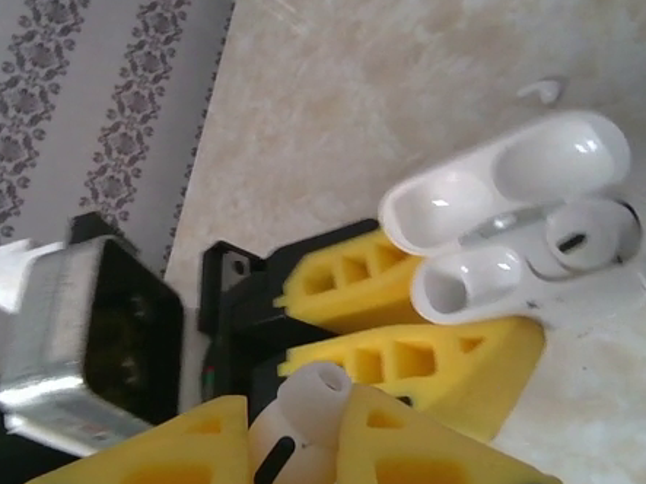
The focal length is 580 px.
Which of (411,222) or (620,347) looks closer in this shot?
(411,222)

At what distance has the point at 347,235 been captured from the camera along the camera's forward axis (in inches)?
6.98

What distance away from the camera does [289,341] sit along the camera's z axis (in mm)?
179

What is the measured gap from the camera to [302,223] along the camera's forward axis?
0.562 meters

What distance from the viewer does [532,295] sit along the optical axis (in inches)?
5.34

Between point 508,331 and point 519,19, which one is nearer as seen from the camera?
point 508,331

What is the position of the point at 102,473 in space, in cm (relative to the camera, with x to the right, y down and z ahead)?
(-2.6, 2.7, 6.7)

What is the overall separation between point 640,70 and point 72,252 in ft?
1.249

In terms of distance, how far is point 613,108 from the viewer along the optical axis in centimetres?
38.6

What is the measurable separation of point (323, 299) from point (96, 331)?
66mm

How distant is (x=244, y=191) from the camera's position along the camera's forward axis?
64.2cm

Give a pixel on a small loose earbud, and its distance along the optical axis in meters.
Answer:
[538, 88], 0.422 meters

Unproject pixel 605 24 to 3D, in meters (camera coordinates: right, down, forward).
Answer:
(0.199, -0.154, 0.404)

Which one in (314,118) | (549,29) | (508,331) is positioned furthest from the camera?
(314,118)

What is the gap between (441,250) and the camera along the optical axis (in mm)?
153

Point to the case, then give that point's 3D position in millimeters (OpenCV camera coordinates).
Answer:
(522, 268), at (47, 6, 139)

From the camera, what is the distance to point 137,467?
0.231ft

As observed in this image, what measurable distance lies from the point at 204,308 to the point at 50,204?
21.87 inches
